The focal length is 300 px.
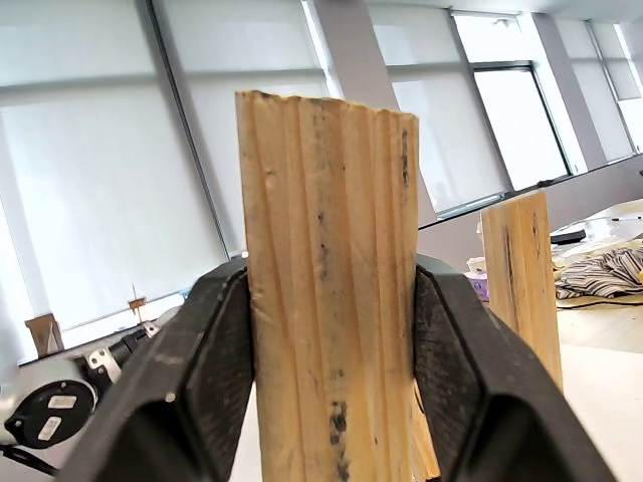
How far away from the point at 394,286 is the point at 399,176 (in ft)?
0.092

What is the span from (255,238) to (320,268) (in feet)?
0.056

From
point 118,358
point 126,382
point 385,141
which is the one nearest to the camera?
point 126,382

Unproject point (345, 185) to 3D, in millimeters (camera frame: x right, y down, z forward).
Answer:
(4, -15, 72)

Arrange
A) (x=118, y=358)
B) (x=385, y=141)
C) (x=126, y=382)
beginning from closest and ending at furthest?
(x=126, y=382)
(x=385, y=141)
(x=118, y=358)

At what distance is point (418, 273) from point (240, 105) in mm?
59

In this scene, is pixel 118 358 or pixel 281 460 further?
pixel 118 358

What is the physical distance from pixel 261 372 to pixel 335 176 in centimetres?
5.1

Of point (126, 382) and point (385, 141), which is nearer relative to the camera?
point (126, 382)

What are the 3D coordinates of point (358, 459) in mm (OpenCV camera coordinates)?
(8, 55, 80)

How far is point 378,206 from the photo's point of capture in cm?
7.5

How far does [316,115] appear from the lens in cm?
7.0

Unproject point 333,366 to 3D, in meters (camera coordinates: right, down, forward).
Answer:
(0.001, 0.029, 0.077)

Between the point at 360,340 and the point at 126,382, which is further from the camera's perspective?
the point at 360,340

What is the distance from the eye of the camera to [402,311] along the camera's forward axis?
3.09 inches

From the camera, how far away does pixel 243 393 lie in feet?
0.231

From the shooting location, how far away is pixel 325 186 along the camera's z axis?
7.1 centimetres

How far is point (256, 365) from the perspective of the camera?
75 mm

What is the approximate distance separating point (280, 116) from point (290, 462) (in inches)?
3.35

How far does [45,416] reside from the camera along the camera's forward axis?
0.277 meters

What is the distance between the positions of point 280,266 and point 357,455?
5.4 centimetres

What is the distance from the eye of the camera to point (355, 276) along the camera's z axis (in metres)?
0.075

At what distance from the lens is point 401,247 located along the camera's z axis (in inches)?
3.05
